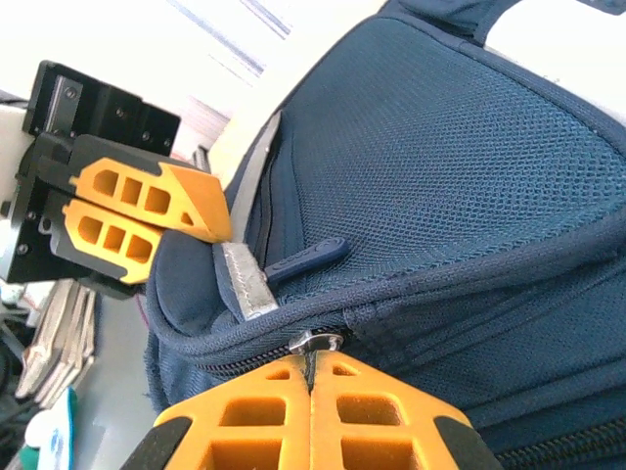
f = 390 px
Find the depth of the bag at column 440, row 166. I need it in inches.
That's 5.3 in.
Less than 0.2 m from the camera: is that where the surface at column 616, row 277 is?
Yes
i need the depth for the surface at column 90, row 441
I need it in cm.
It's 54.9 cm away.
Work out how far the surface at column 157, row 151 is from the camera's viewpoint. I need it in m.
0.211 m.
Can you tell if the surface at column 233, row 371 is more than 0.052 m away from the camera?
Yes
